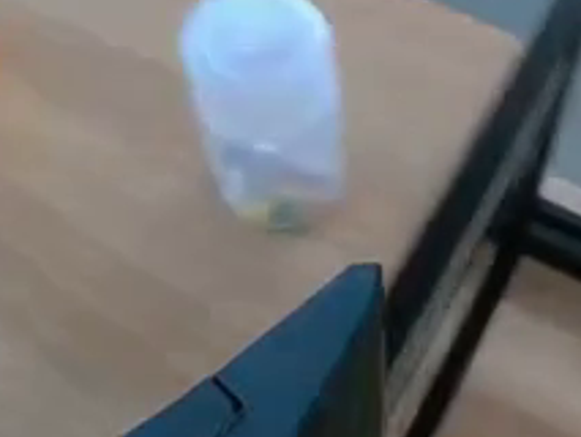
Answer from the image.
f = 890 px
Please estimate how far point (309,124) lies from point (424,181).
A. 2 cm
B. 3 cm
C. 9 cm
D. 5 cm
D.
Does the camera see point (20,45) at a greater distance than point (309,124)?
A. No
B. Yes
B.
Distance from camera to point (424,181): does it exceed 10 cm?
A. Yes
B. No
A.
